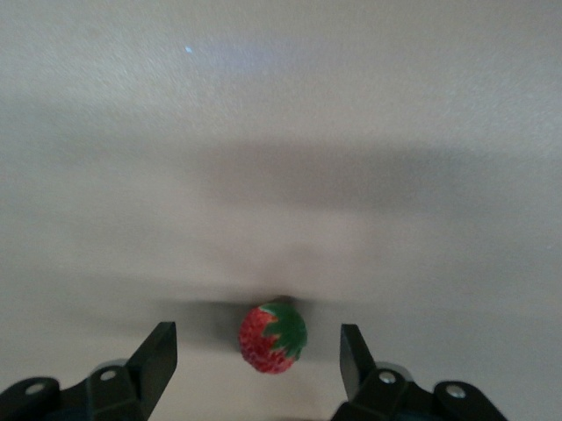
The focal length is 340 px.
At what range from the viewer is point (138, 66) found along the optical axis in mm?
145

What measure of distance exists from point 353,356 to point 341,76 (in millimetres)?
114

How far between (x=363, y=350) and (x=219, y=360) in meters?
0.09

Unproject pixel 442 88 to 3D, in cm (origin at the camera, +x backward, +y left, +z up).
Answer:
(-14.8, -7.0, 5.4)

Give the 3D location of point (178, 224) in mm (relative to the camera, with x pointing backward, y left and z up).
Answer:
(-164, 50, -6)

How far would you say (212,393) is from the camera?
190 mm

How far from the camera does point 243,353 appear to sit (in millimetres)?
158

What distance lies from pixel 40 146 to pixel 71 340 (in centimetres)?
10.3

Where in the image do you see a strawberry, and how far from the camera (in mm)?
(272, 338), 149 mm

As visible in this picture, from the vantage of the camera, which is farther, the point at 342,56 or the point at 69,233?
the point at 69,233

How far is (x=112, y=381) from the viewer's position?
10.7 cm

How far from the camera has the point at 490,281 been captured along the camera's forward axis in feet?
0.57

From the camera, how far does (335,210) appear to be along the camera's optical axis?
0.16 metres

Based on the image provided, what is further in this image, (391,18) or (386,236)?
(386,236)

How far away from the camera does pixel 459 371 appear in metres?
0.19

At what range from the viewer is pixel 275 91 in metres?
0.15

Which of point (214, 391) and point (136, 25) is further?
point (214, 391)

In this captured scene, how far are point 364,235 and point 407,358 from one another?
3.01 inches
